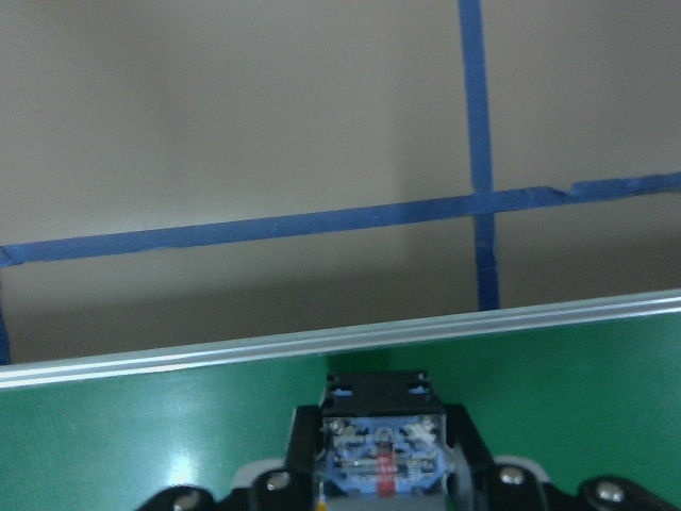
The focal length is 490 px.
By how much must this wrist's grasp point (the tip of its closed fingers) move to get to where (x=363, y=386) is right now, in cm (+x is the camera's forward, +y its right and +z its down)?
(0.1, -0.5, -1.5)

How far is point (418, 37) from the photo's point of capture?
0.227 metres

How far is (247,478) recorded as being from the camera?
17.3cm

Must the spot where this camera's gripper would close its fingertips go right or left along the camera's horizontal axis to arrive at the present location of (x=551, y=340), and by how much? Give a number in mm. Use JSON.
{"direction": "right", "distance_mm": 61}

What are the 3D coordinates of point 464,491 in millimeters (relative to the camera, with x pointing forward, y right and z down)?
(128, 32, 61)

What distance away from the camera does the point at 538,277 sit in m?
0.239

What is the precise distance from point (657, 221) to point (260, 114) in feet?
0.640

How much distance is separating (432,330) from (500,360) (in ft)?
0.084

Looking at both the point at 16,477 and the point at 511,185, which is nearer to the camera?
the point at 16,477

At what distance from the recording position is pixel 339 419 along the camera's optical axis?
0.478 feet

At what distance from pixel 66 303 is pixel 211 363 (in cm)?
11.5

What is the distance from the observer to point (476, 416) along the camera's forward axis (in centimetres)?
17.6

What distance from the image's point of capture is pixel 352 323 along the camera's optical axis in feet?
0.798

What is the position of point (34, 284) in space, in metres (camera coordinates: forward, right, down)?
(0.244, -0.152, 0.014)

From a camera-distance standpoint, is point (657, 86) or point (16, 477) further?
point (657, 86)

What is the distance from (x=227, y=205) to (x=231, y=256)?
0.95 inches

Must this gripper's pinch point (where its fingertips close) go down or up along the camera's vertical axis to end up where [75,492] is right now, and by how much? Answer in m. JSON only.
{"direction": "down", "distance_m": 0.029}

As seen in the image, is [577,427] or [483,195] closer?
[577,427]

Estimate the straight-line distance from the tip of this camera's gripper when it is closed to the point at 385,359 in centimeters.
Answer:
2.6

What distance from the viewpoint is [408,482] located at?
0.460 feet

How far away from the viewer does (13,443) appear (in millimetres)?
179

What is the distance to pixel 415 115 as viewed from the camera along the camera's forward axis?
23.1 centimetres

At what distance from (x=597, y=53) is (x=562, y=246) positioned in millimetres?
90

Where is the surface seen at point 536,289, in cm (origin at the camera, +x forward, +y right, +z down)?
(24.0, 9.4, 1.6)

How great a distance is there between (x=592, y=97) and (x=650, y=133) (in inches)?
1.28
